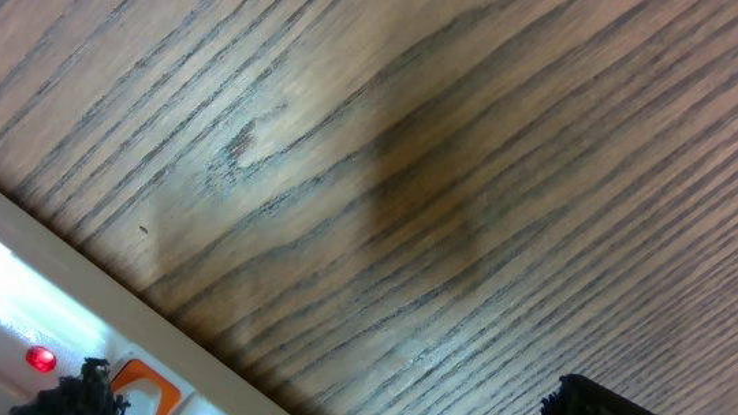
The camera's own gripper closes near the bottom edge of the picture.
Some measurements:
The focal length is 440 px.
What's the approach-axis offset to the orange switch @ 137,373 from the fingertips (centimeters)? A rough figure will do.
about 1 cm
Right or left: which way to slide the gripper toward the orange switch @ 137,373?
left
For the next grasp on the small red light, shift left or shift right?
left
